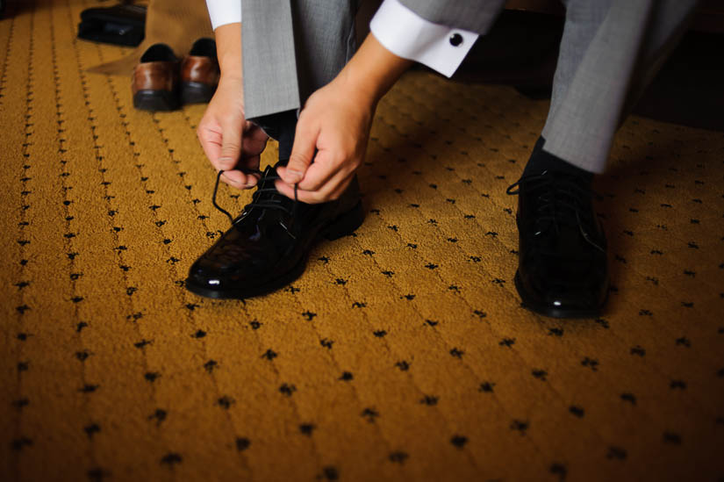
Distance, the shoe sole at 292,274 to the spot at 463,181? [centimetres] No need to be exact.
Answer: 39 centimetres.
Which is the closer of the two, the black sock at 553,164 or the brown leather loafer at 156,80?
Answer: The black sock.
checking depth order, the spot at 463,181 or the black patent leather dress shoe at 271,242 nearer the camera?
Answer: The black patent leather dress shoe at 271,242.
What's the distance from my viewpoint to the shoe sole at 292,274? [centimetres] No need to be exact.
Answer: 87 centimetres.
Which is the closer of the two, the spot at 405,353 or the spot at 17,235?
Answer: The spot at 405,353.
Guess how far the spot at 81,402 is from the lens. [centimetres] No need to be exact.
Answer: 70 centimetres.
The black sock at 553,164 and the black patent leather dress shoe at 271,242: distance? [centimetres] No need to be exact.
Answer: 38 centimetres.
